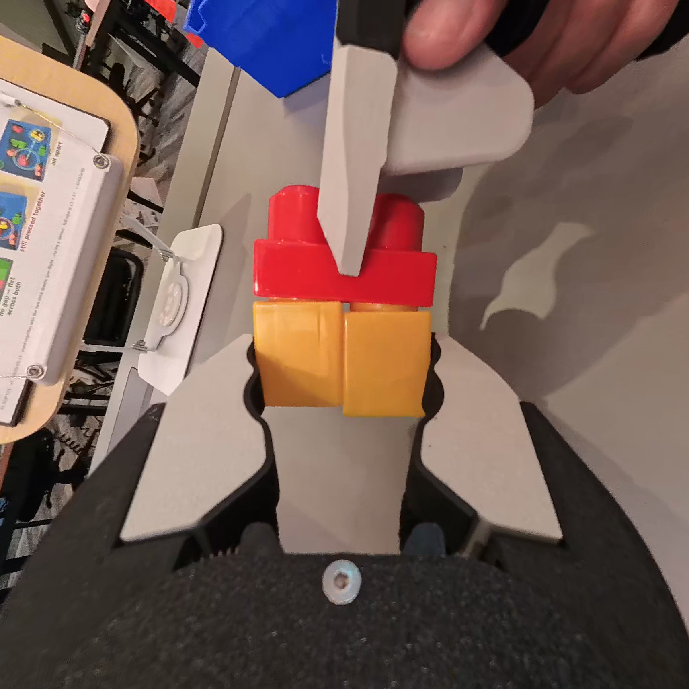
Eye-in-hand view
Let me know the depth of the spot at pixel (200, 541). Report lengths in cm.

6.0 centimetres.

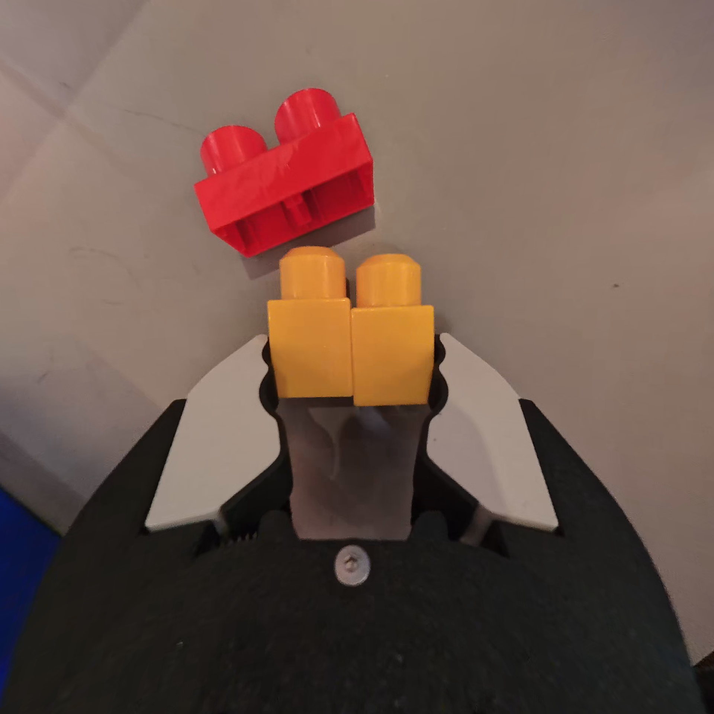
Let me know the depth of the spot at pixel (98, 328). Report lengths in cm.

14.8 centimetres.

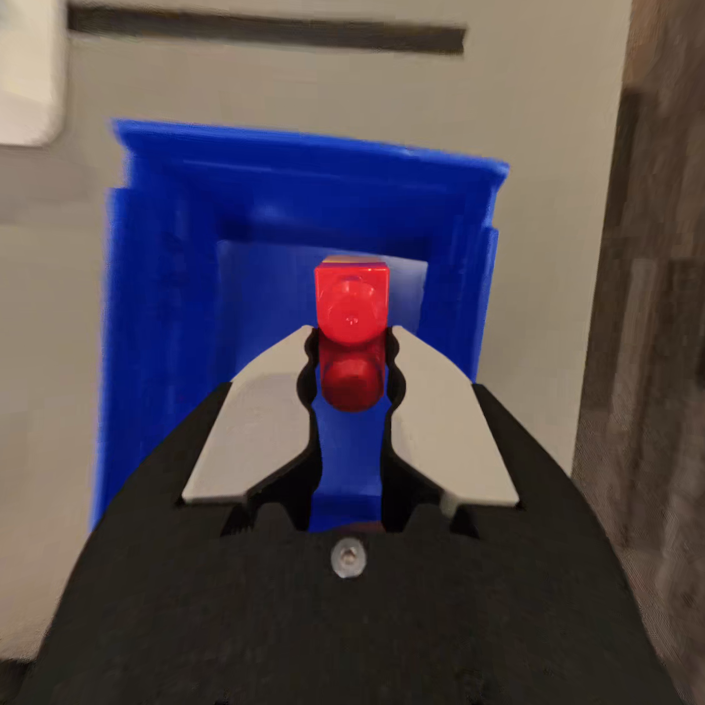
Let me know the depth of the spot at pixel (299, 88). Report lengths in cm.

25.1 centimetres.

